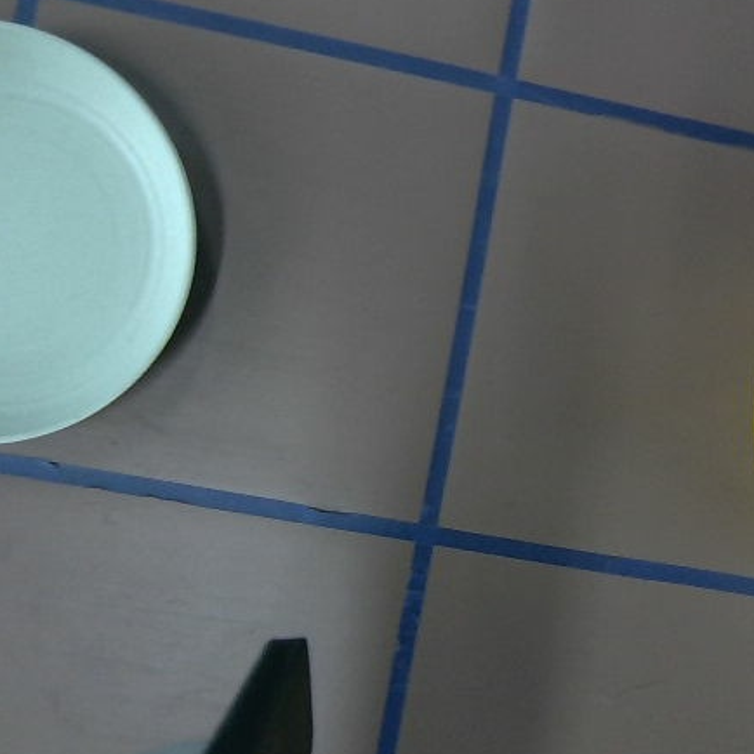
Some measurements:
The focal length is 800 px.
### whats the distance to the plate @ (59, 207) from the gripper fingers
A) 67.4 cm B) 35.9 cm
B

